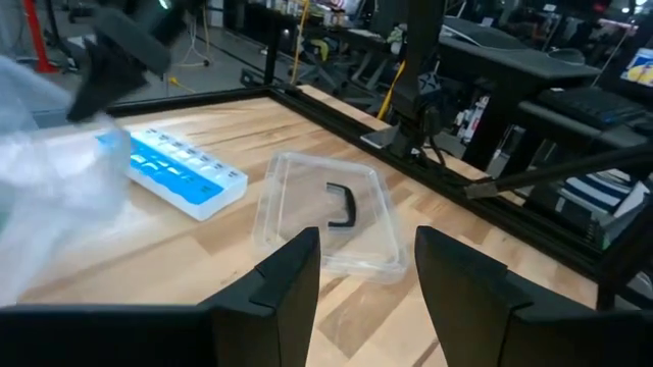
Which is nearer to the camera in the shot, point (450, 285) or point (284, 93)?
point (450, 285)

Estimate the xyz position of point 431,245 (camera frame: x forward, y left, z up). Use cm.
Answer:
(9.0, -2.8, -1.6)

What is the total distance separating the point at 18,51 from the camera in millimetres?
2519

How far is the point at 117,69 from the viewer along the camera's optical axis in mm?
294

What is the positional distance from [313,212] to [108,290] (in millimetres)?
250

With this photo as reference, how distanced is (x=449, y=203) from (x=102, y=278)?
496 mm

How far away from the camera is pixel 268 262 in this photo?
0.258 feet

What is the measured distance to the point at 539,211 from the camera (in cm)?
56.7

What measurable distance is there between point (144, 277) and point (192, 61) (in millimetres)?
3504

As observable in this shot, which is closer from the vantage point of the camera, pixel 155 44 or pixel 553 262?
pixel 155 44

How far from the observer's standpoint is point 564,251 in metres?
0.49

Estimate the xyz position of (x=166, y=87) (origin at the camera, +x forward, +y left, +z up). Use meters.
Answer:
(2.625, 1.303, 0.796)

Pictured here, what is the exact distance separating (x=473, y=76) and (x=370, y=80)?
1966 mm

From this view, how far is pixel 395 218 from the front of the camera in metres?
0.49

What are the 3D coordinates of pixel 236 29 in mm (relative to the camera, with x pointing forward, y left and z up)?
(4335, 1234, 2081)

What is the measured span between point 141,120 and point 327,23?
186.1cm

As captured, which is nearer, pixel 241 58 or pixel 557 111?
pixel 557 111

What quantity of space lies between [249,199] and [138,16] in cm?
24.4

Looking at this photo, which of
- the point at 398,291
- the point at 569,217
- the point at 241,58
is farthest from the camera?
the point at 241,58

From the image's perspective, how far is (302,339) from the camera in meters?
0.08

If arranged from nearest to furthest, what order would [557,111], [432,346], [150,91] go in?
[432,346] → [557,111] → [150,91]

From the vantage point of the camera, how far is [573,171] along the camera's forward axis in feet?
1.48

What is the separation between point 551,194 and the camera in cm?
60.5
